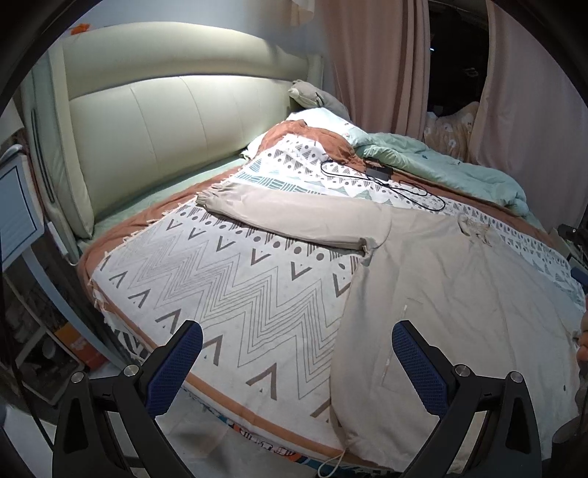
the patterned blanket at 221,279 distance from viewpoint - 13.7 in
the point at 208,125 distance from viewpoint - 27.1 in
the point at 145,317 distance from viewpoint - 10.6 in
the point at 350,135 distance from viewpoint - 36.6 in
the point at 246,238 distance from viewpoint - 17.4 in
the point at 128,246 distance from viewpoint - 15.1 in
camera depth of the point at 367,361 - 9.3 in
measured depth of the point at 311,167 - 31.1 in
